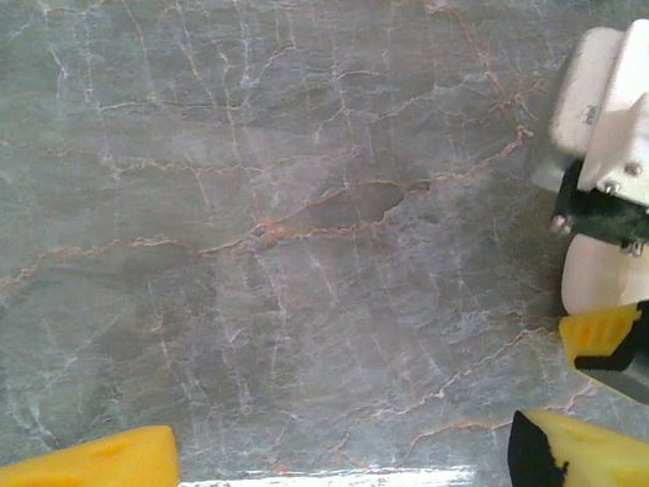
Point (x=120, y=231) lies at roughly 16.8 cm from the camera.
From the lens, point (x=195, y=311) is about 17.3 cm away.
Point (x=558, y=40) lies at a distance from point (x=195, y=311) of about 20.6 cm.
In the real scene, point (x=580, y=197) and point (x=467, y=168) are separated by 8.8 cm, point to point.
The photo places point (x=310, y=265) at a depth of 18.7 cm.
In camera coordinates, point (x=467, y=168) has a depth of 21.0 cm.
